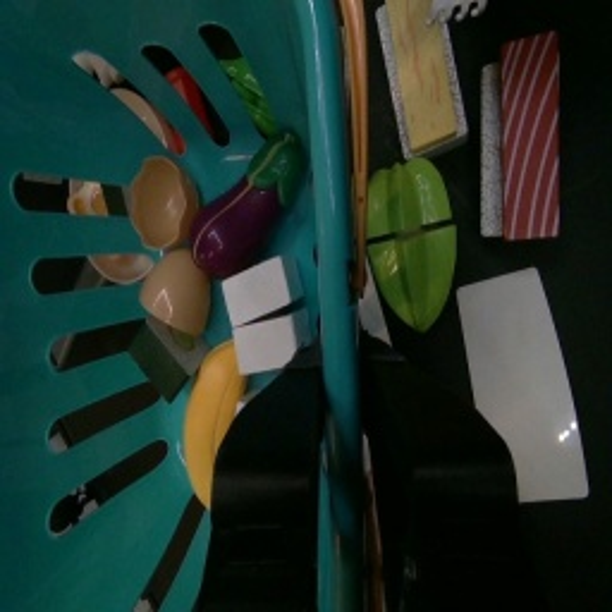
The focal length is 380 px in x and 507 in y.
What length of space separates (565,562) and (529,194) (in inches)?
6.48

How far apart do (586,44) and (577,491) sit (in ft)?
0.621

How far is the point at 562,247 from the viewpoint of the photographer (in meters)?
0.214

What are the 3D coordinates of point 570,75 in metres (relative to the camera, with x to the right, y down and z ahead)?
(0.148, -0.097, 0.207)

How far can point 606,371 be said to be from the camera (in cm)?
20.9

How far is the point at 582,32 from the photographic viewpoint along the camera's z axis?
0.204 meters

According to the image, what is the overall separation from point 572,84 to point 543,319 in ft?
0.326

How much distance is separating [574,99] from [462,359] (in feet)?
0.416

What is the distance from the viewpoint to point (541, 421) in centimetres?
22.2

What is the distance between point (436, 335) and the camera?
0.243 metres

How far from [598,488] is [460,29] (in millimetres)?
219

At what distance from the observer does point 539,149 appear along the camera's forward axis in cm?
19.3

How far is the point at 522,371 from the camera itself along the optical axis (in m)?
0.225

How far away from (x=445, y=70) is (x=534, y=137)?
5.6cm

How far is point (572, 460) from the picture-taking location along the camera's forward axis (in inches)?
8.56

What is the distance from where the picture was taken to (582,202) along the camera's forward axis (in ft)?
0.685

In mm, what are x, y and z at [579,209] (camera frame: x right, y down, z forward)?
(155, -41, 210)

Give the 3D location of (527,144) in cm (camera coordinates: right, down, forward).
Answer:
(11.6, -6.4, 19.5)
